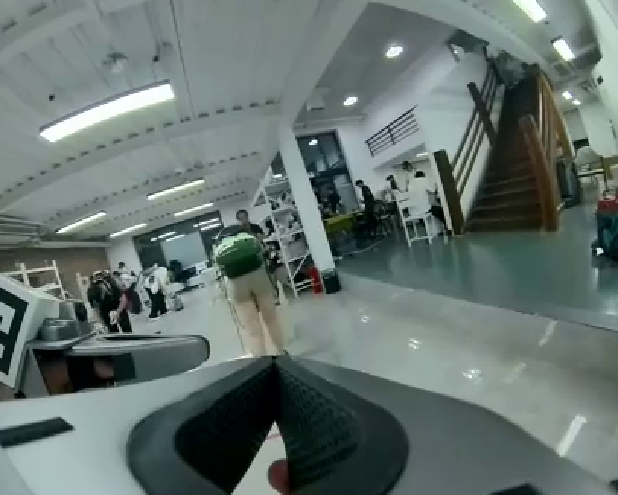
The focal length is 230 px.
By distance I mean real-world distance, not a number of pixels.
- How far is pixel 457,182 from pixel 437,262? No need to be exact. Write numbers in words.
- One hundred seventy-one centimetres.
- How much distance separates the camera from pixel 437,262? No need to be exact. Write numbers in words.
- Two hundred forty-six centimetres.
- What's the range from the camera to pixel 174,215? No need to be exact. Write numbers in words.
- Four hundred twenty centimetres.
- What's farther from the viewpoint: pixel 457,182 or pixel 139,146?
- Pixel 457,182.
